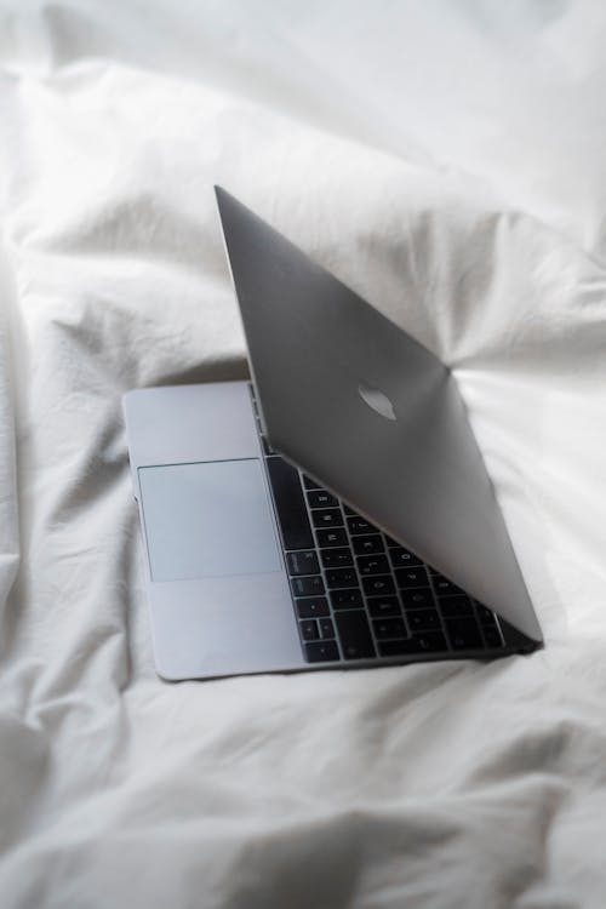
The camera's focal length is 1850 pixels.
Query: What's the span of the laptop lid along its longest direction?
1) 0.17 m 2) 0.29 m
Result: 2
Query: The silver laptop at (316, 493) length?
1) 0.50 m 2) 0.26 m
Result: 2
Query: How far is the laptop palm rest at (207, 520) located from the laptop keyboard at (366, 583)?
1) 0.20 m 2) 0.42 m 3) 0.09 m 4) 0.04 m
Result: 3
Query: How far back from the lens is the laptop lid?
1) 0.27 m 2) 0.51 m 3) 1.82 m 4) 0.96 m
Result: 4
